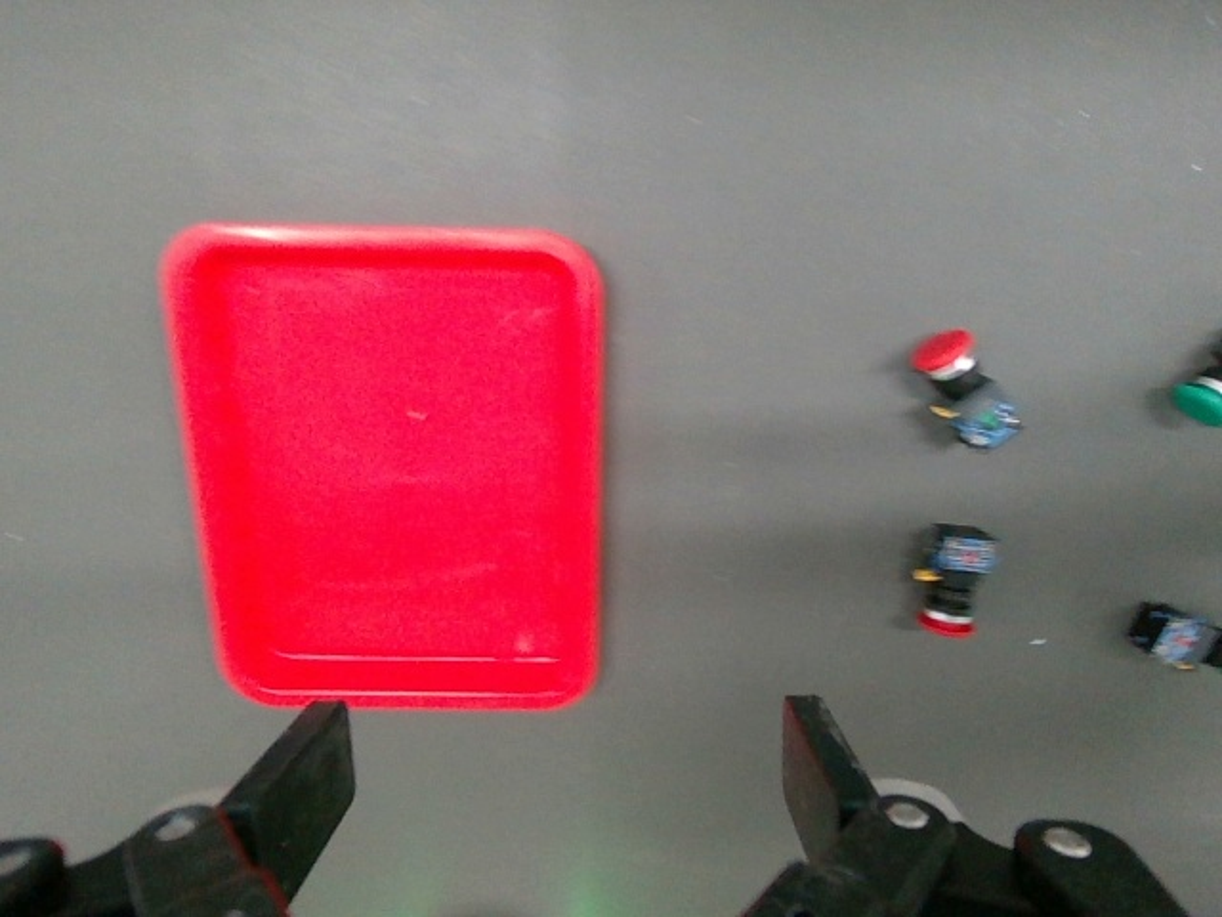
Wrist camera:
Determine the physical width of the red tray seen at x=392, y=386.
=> 26.9 centimetres
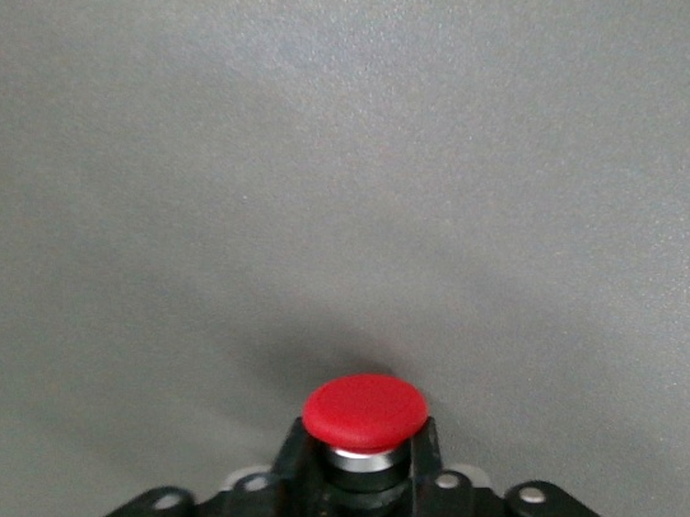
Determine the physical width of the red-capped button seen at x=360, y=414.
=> 3.8 centimetres
